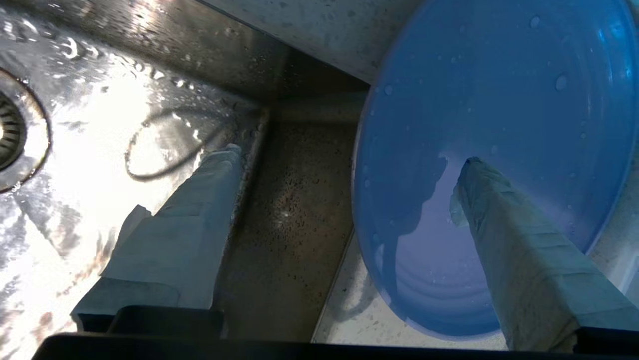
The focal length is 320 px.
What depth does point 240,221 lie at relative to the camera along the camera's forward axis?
1.234 ft

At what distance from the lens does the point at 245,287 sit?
0.32 m

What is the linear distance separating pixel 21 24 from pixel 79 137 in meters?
0.10

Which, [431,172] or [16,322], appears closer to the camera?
[431,172]

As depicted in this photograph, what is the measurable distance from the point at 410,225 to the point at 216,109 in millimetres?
259

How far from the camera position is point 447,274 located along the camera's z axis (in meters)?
0.17

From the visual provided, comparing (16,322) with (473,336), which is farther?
(16,322)

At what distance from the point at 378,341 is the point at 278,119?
0.747 feet

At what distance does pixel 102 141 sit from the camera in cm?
31.0

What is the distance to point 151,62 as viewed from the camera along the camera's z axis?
310 millimetres

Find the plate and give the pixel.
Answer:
(495, 161)

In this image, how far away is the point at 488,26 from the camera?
0.14 meters

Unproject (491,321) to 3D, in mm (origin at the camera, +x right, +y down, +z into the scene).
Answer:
(98, 80, 183)

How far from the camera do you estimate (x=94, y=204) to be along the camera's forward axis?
317 millimetres

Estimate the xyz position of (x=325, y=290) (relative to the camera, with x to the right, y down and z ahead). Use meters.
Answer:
(0.003, 0.066, 0.197)

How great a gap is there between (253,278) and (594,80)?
0.956 ft

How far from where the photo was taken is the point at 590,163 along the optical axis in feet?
0.62

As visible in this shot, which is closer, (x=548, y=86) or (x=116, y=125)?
(x=548, y=86)
